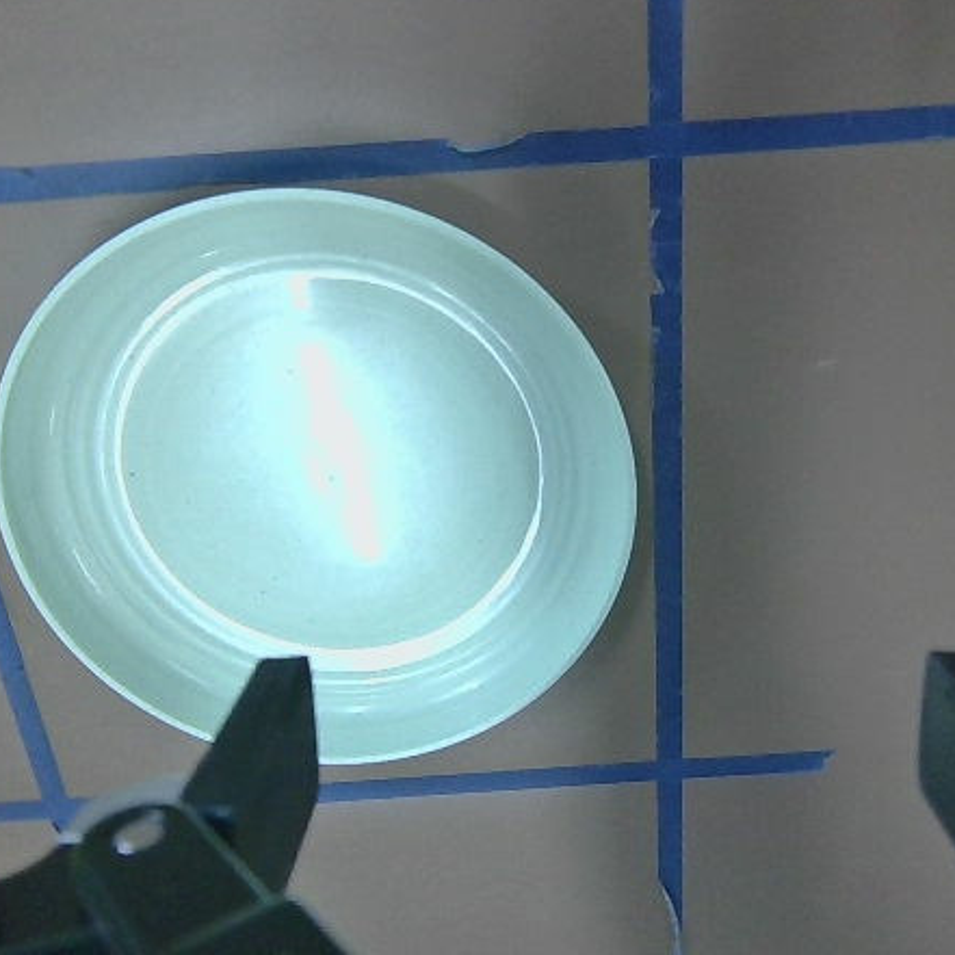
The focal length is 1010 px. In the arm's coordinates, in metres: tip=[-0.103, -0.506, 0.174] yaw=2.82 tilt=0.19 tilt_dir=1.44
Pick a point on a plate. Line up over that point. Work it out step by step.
Plate: pixel (302, 425)
Going straight down, the gripper lands at: (573, 366)
Gap right in the image: about -0.086 m
Gap up in the image: about -0.023 m
Image right, in the arm's axes = (cos(yaw), sin(yaw)) = (cos(2.82), sin(2.82)) = (-0.949, 0.316)
Image up, in the arm's axes = (-sin(yaw), cos(yaw)) = (-0.316, -0.949)
Move = gap right * image right + gap up * image up = -0.086 * (-0.949, 0.316) + (-0.023) * (-0.316, -0.949) = (0.089, -0.005) m
Goal = tip + move = (-0.103, -0.506) + (0.089, -0.005) = (-0.014, -0.511) m
Length of the move = sqrt(0.089^2 + (-0.005)^2) = 0.089 m
Lined up before moving (within 0.02 m)? 0.089 >= 0.02, so no
